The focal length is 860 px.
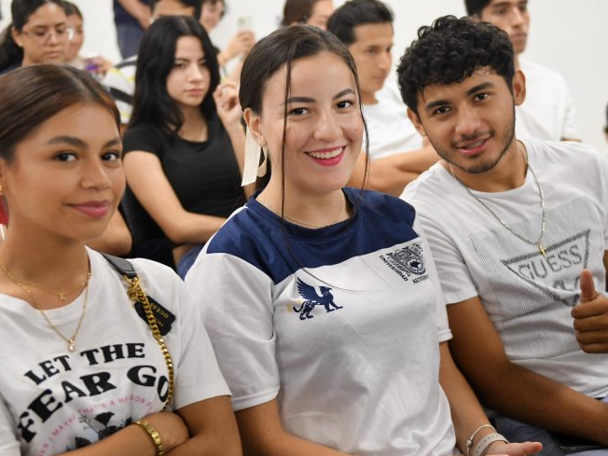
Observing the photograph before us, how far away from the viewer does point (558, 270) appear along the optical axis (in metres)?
1.94

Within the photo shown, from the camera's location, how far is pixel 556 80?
3368mm

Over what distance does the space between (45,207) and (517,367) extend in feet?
3.53

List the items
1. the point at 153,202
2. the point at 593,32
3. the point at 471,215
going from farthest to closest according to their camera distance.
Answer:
1. the point at 593,32
2. the point at 153,202
3. the point at 471,215

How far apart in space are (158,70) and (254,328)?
1548 millimetres

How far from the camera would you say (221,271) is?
4.96ft

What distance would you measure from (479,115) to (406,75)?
0.19 m

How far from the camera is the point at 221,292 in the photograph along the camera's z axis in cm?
150

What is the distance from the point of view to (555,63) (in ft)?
16.4

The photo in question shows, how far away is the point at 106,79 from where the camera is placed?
3.41 m

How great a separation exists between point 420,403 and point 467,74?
761mm

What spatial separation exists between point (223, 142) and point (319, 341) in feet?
4.65

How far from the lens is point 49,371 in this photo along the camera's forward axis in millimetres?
1265

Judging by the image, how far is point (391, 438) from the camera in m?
1.53

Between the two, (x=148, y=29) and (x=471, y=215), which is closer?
(x=471, y=215)

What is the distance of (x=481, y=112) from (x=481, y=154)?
0.09m

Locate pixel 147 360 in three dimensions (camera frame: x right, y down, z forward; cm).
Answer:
(-25, 21, 136)

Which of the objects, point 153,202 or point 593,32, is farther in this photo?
point 593,32

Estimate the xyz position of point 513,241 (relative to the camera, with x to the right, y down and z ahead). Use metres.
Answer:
(0.46, 0.03, 1.93)

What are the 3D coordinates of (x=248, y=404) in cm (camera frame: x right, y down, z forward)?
(-10, 30, 148)

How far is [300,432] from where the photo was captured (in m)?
1.55

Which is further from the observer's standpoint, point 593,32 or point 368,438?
point 593,32

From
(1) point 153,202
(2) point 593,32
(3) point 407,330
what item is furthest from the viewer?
(2) point 593,32
